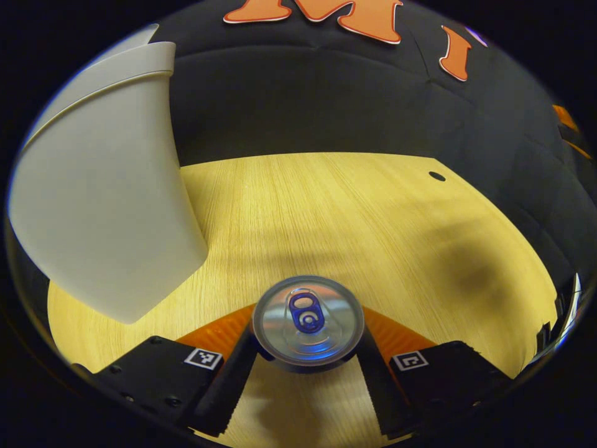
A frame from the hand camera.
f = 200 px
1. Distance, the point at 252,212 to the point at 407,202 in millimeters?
304 millimetres.
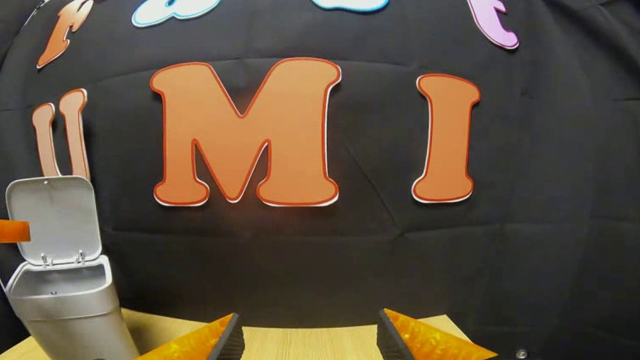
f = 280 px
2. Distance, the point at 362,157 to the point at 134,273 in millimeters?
677 millimetres.
